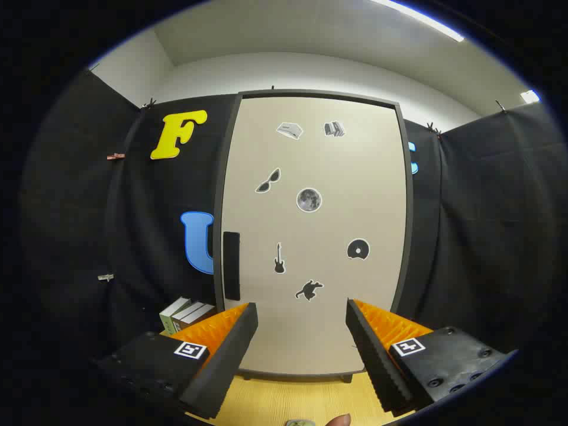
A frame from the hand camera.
Please tell me the depth of point column 296, row 270 as seen from the camera.
Answer: 303 mm from the camera.
Find out if the cabinet door at column 314, row 237 is farther than 190 mm from the camera
Yes or no?
Answer: Yes
What depth does the camera see point column 353, row 159 at?
Answer: Maybe 305 mm.
What is the distance between point column 239, row 299 and point column 227, row 296, measured point to point?
Answer: Somewhere around 24 mm.
Distance from camera to point column 268, row 316: does it exceed 170 mm? Yes or no?
Answer: Yes
Measure the straight-line distance from the cabinet door at column 314, row 237 to point column 296, row 270.
Answer: I get 70 mm.
How far off is point column 262, row 274 from whoever took this picture?
Answer: That's 307 mm.
Distance from camera to point column 239, row 299: does it exceed 200 mm? Yes or no?
Answer: Yes
